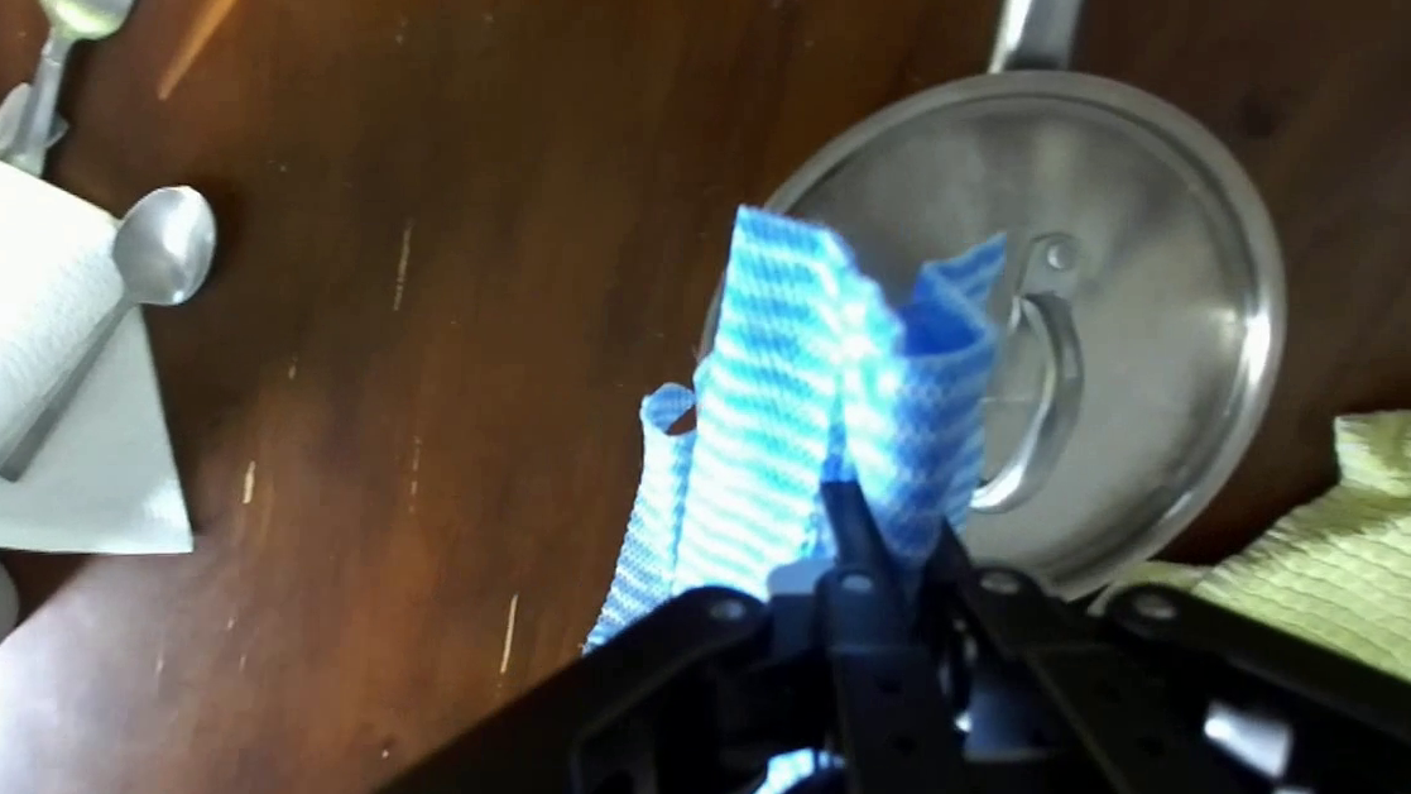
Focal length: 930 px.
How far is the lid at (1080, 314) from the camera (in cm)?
30.8
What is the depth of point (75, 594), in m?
0.414
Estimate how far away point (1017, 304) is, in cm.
29.1
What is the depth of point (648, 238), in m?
0.366
